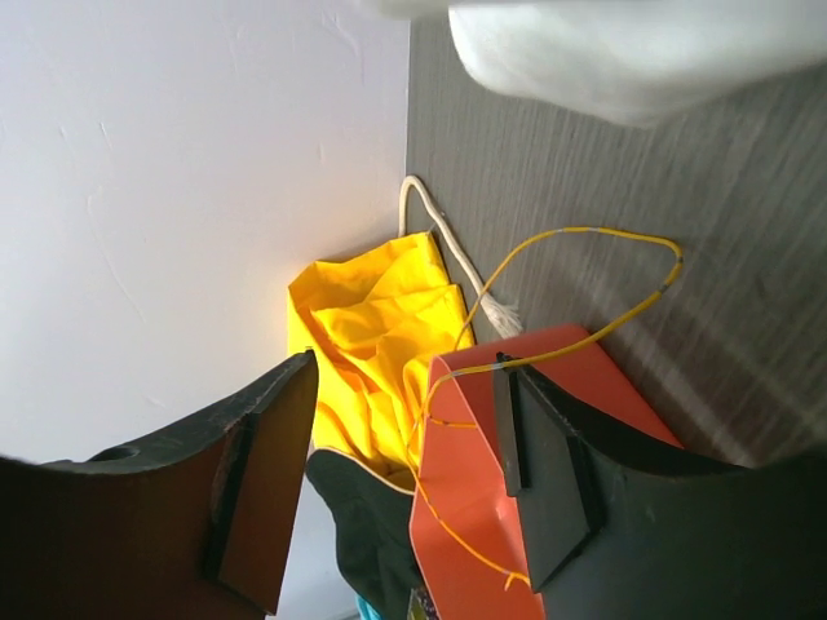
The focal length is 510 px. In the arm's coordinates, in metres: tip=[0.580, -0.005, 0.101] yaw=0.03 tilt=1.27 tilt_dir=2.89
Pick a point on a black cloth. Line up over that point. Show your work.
Black cloth: pixel (371, 513)
Where the gripper would land: (629, 323)
Offset right in the image ≈ -0.144 m
Offset up in the image ≈ -0.285 m
Image right, in the arm's axes = (cos(yaw), sin(yaw)) = (cos(0.03), sin(0.03)) = (1.000, 0.030)
Image up, in the arm's axes = (-sin(yaw), cos(yaw)) = (-0.030, 1.000)
Move = offset right × image right + offset up × image up = -0.144 × (1.000, 0.030) + (-0.285) × (-0.030, 1.000) = (-0.135, -0.289) m
Goal = tip + move = (0.580, -0.005) + (-0.135, -0.289) = (0.445, -0.294) m
Distance to move = √((-0.135)² + (-0.289)²) = 0.319 m
Already lined up (within 0.02 m)? 0.319 ≥ 0.02, so no
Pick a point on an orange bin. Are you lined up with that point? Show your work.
Orange bin: pixel (460, 472)
Where the gripper would land: (629, 323)
Offset right in the image ≈ -0.042 m
Offset up in the image ≈ -0.116 m
Image right, in the arm's axes = (cos(yaw), sin(yaw)) = (cos(0.03), sin(0.03)) = (1.000, 0.030)
Image up, in the arm's axes = (-sin(yaw), cos(yaw)) = (-0.030, 1.000)
Move = offset right × image right + offset up × image up = -0.042 × (1.000, 0.030) + (-0.116) × (-0.030, 1.000) = (-0.039, -0.117) m
Goal = tip + move = (0.580, -0.005) + (-0.039, -0.117) = (0.541, -0.122) m
Distance to move = √((-0.039)² + (-0.117)²) = 0.123 m
Lined up (within 0.02 m)? 0.123 ≥ 0.02, so no
